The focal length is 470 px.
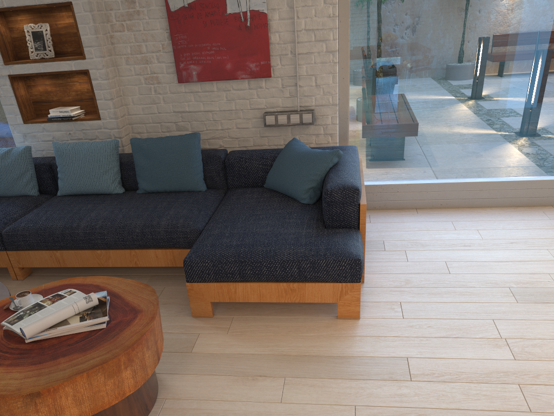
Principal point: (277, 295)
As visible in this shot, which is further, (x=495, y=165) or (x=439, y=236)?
(x=495, y=165)

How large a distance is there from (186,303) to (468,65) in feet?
8.95

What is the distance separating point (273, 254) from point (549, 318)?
1550 millimetres

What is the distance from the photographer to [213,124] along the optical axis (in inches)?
153

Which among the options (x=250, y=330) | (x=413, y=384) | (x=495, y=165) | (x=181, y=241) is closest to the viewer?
(x=413, y=384)

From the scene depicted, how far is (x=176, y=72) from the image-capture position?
145 inches

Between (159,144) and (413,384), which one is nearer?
(413,384)

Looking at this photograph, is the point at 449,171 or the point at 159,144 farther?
the point at 449,171

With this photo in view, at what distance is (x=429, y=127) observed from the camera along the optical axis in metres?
3.78

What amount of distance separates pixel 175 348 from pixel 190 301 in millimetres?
326

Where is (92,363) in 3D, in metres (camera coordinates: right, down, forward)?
(-0.70, 0.25, 1.79)

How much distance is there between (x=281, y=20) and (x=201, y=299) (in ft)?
7.18

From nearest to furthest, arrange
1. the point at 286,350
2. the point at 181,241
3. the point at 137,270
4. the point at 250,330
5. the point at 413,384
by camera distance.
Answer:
1. the point at 413,384
2. the point at 286,350
3. the point at 250,330
4. the point at 181,241
5. the point at 137,270

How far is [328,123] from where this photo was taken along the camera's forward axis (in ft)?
12.4

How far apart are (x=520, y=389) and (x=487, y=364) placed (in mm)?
198

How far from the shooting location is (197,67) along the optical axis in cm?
365

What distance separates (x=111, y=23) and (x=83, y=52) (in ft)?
1.03

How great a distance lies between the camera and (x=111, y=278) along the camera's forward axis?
93.8 inches

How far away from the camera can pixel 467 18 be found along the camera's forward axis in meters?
3.38

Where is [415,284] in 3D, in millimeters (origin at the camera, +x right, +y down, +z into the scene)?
(878, -76, 2994)

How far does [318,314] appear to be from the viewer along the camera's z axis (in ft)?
9.08

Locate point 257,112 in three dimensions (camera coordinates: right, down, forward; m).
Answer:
(-0.15, -1.47, 3.80)

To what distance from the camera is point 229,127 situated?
388 cm
